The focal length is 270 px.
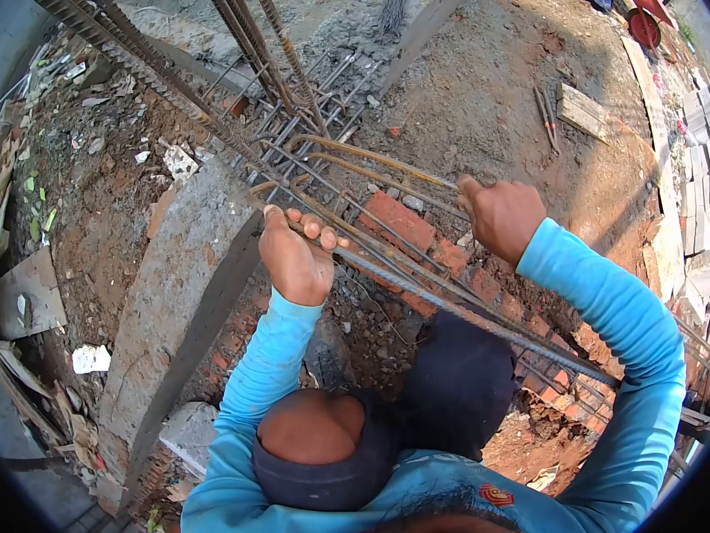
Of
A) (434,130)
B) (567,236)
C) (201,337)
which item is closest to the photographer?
(567,236)

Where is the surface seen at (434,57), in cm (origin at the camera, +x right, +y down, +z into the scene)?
(20.5, -50.3, 50.2)

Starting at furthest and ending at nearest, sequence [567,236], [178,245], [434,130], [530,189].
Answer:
[434,130] → [178,245] → [530,189] → [567,236]

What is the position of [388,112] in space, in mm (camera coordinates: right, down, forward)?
(74, -325, 514)

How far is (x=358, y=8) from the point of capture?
0.35m

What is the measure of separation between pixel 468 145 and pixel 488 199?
1.348 ft

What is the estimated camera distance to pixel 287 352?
0.30 meters

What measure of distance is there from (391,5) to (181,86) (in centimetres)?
44.7

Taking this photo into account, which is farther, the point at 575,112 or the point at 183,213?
the point at 575,112

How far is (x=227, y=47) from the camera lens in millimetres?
367

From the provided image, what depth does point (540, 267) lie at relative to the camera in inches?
8.92

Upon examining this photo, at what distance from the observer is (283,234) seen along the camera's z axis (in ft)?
0.92

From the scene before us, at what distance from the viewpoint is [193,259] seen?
38.7 centimetres

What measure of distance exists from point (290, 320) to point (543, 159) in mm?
754

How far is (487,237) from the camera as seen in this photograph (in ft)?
0.88

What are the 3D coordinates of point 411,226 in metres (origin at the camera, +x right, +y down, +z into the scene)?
(0.118, -0.081, 0.560)

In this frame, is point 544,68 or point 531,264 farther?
point 544,68

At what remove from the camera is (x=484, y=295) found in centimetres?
57.0

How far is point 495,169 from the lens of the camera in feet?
1.93

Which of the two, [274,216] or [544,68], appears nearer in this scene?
[274,216]

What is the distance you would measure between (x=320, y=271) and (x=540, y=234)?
9.42 inches

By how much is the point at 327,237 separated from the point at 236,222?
187mm

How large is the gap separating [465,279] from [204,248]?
517 mm
